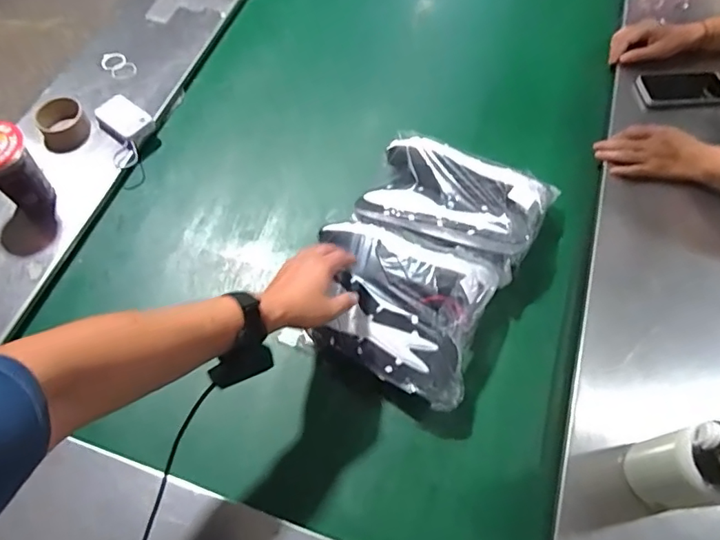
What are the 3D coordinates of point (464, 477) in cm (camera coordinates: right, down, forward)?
(13.6, 27.1, 68.0)

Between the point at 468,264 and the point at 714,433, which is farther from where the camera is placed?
the point at 468,264

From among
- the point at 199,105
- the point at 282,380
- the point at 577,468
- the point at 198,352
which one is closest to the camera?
the point at 198,352

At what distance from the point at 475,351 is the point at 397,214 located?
23.5 centimetres

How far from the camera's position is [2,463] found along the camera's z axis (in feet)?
1.008

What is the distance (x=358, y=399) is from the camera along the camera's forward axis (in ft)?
2.410

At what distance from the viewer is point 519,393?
0.718m

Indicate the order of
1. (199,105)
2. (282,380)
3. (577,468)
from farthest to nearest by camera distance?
(199,105), (282,380), (577,468)

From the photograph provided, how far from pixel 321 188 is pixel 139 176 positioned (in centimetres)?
36.8

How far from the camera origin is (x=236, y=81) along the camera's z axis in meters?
1.081

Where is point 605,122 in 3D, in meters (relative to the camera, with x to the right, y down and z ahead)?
(0.449, -0.271, 0.970)

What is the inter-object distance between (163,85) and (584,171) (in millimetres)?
800

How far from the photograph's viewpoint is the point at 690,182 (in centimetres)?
87.7

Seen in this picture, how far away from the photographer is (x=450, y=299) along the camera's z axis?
69.9cm

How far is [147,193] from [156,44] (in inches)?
13.84

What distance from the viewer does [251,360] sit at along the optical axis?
566 millimetres

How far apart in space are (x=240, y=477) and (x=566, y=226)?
64.2 centimetres

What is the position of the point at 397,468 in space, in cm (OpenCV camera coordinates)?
(4.9, 26.5, 68.9)

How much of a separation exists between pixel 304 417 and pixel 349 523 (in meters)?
0.152

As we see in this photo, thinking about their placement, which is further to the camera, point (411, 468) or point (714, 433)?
point (411, 468)

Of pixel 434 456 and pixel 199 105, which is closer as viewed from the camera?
pixel 434 456

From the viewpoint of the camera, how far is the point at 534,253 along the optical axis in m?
0.848

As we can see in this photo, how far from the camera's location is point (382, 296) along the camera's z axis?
0.724 metres
